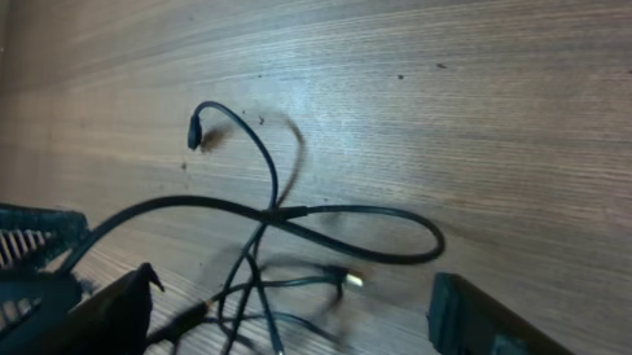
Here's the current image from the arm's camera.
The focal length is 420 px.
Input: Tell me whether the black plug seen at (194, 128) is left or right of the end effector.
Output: Left.
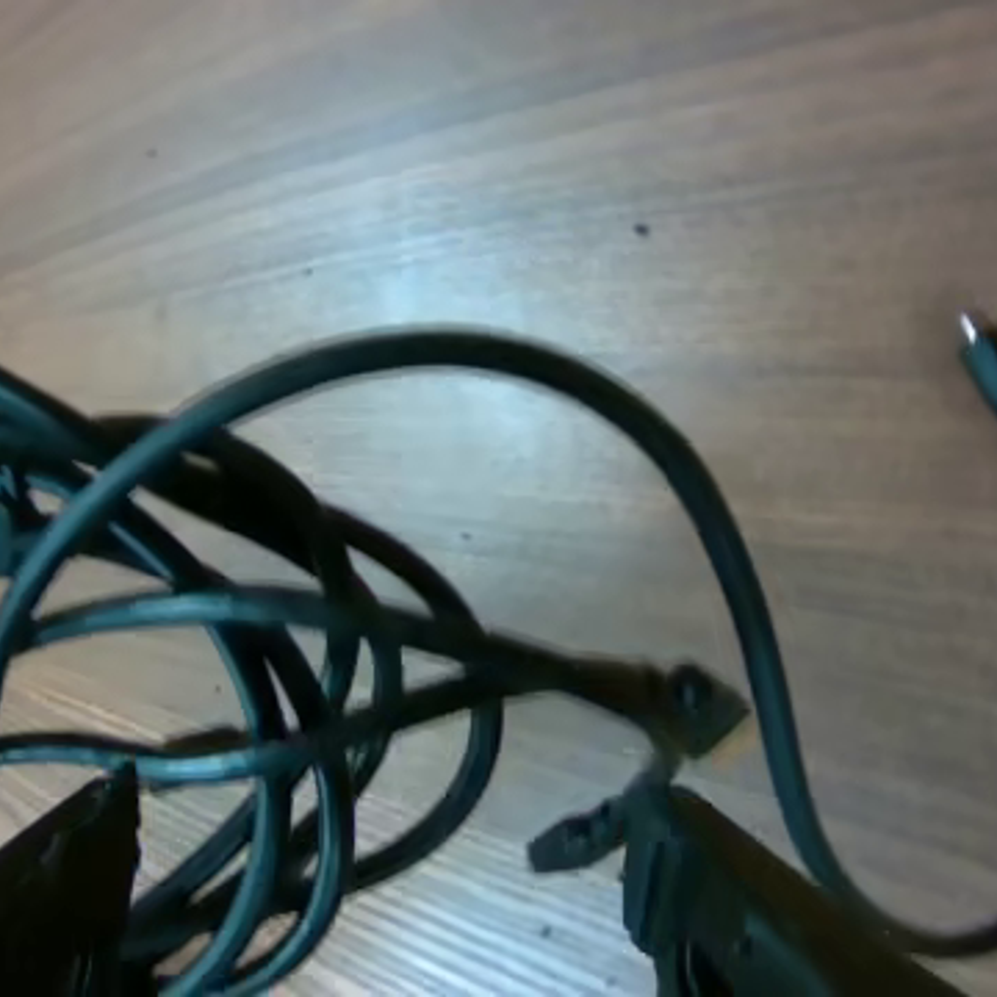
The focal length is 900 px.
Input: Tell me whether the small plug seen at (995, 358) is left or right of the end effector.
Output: Right.
